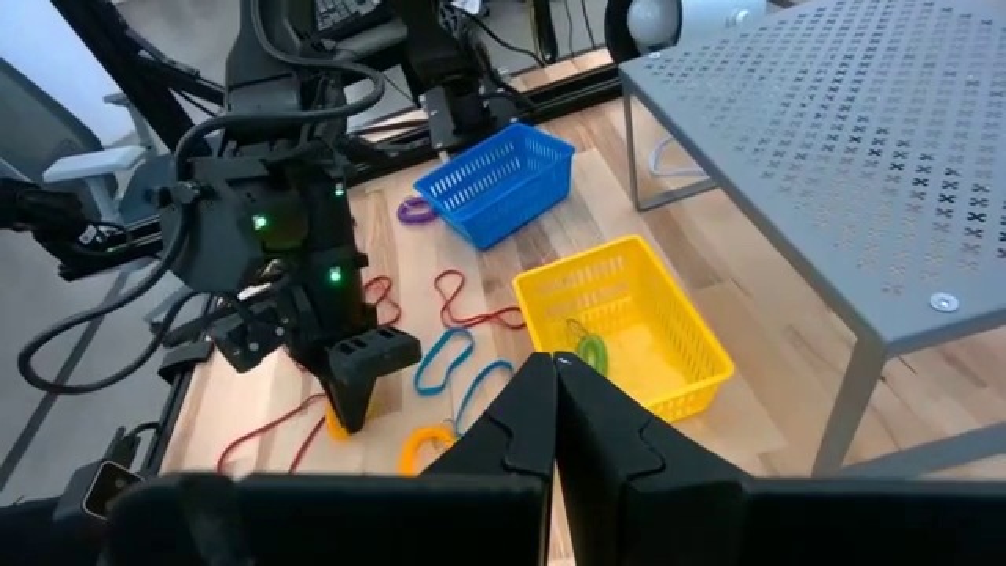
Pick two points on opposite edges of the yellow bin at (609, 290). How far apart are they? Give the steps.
Physical size ≈ 15.4 cm
Opposite edges: (564, 259), (680, 418)
Size in the image = sqrt((680 - 564)^2 + (418 - 259)^2) = 197 px
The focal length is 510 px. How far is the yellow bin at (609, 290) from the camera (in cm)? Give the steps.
Distance = focal length * physical size / size in the image = 510 * 15.4 / 197 = 39.9 cm
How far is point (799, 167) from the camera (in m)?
0.285
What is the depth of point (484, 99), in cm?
70.5
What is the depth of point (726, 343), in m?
0.396
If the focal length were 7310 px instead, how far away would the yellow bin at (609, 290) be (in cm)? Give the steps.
Distance = focal length * physical size / size in the image = 7310 * 15.4 / 197 = 571.4 cm
